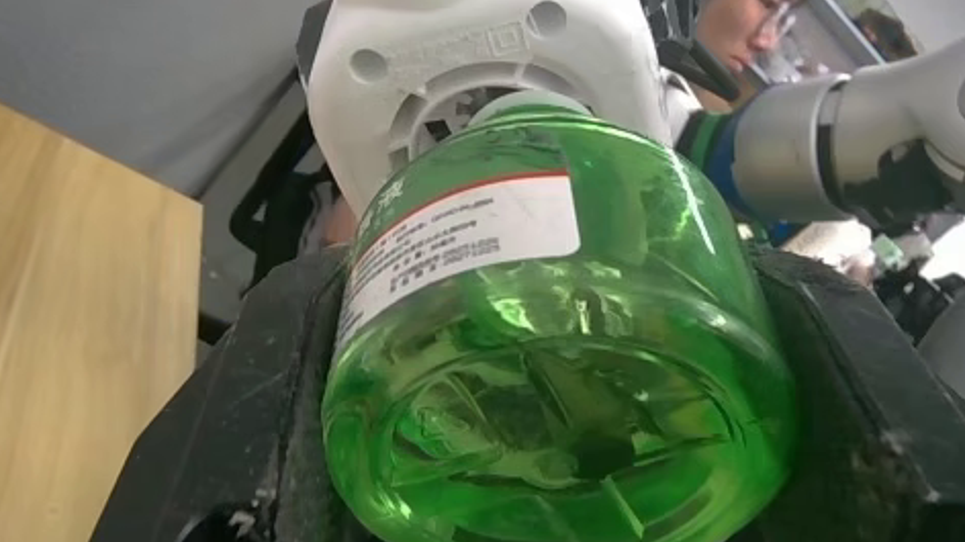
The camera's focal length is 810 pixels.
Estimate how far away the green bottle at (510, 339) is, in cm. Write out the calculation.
Actual size ≈ 4.0 cm
Endpoints: (344, 308), (792, 393)
Size in pixels = √((792 − 344)² + (393 − 308)²) = 456 px
Distance = focal length × actual size / size in pixels = 810 × 4.0 / 456 = 7.1 cm
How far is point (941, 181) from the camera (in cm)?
29.1
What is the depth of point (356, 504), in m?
0.08
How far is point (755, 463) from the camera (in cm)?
7.3
